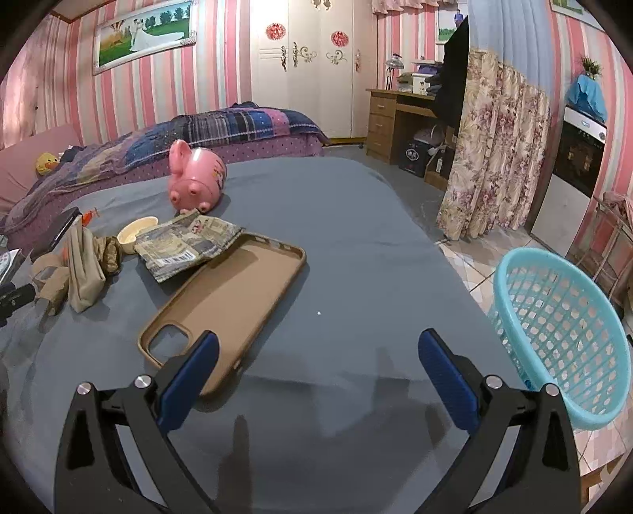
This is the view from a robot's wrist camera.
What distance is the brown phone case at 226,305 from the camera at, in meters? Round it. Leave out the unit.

0.17

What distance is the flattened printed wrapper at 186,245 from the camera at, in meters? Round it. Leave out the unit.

0.21

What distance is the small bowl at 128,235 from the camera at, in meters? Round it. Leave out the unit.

0.24

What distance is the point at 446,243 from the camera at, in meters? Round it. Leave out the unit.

1.11

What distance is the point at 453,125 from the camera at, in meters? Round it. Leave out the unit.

1.24

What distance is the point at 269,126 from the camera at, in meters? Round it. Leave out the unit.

1.05

